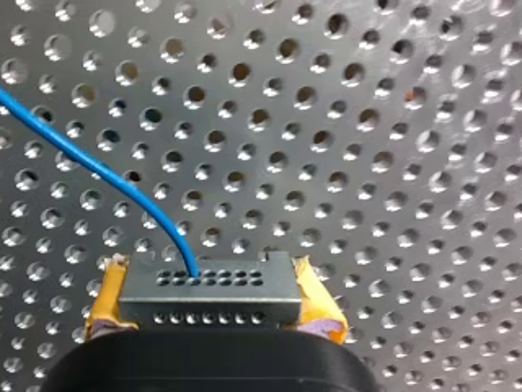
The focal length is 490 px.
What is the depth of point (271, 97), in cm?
20.0
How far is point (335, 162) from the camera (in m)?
0.211
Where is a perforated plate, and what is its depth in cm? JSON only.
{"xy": [320, 126], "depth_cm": 20.5}
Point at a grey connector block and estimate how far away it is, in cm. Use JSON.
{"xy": [243, 293], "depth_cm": 11.1}
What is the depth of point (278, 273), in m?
0.118
